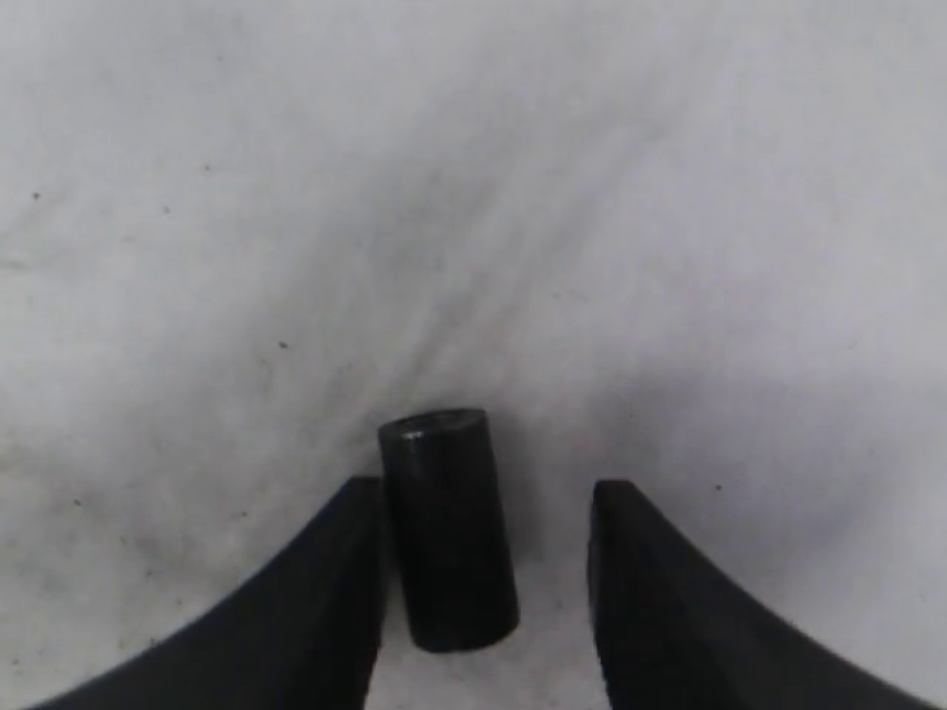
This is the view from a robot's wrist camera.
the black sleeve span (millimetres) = 37
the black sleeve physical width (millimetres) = 18
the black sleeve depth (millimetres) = 112
